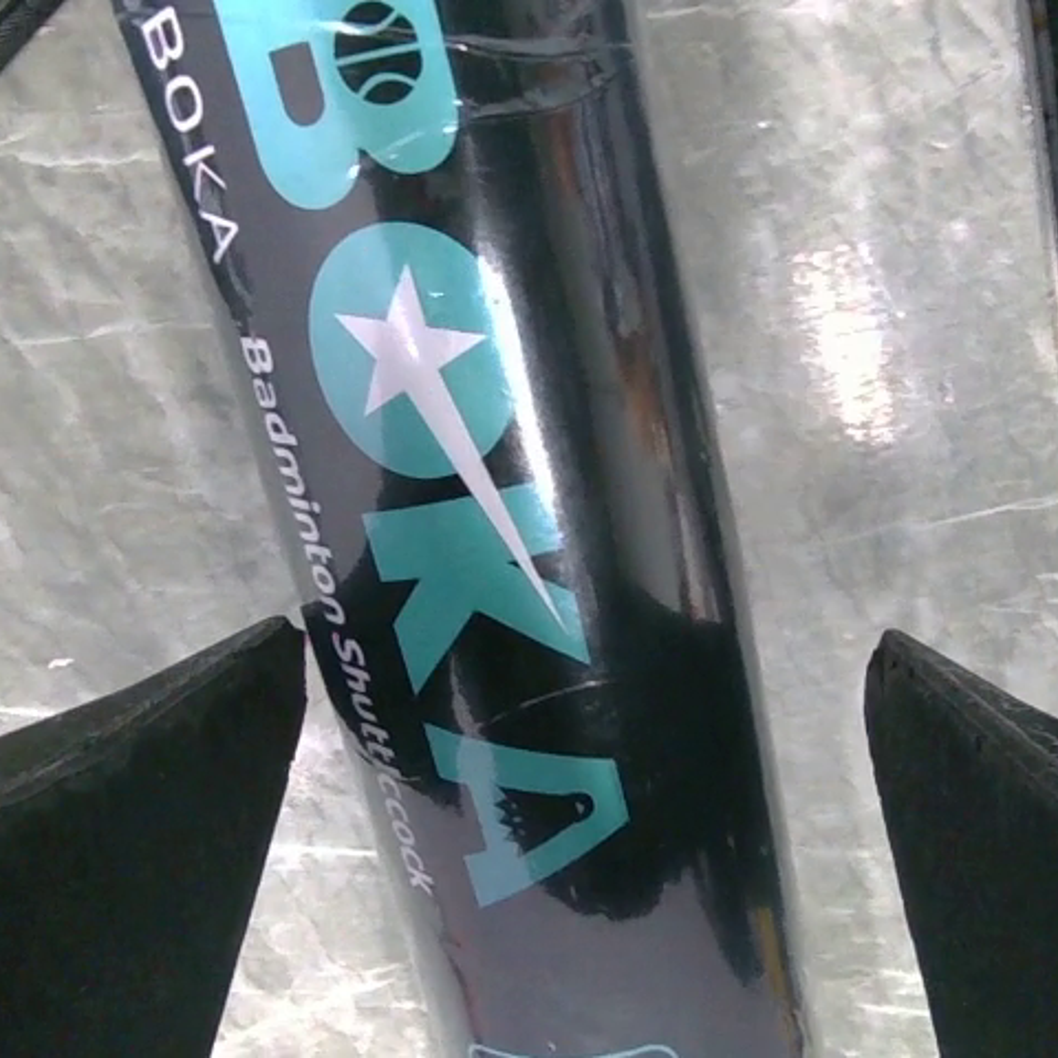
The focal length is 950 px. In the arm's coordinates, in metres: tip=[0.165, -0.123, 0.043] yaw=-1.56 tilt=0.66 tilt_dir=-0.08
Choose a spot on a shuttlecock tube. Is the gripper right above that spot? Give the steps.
Shuttlecock tube: at (532, 552)
Going straight down, the gripper lands at: (587, 646)
Error right in the image ≈ -0.008 m
Error up in the image ≈ 0.023 m
Image right, in the arm's axes = (cos(yaw), sin(yaw)) = (cos(-1.56), sin(-1.56)) = (0.011, -1.000)
Image up, in the arm's axes = (-sin(yaw), cos(yaw)) = (1.000, 0.011)
Move = error right × image right + error up × image up = -0.008 × (0.011, -1.000) + 0.023 × (1.000, 0.011) = (0.023, 0.008) m
Target = tip + move = (0.165, -0.123) + (0.023, 0.008) = (0.188, -0.115) m
Length of the move = √(0.023² + 0.008²) = 0.024 m
Lined up (within 0.02 m)? 0.024 ≥ 0.02, so no
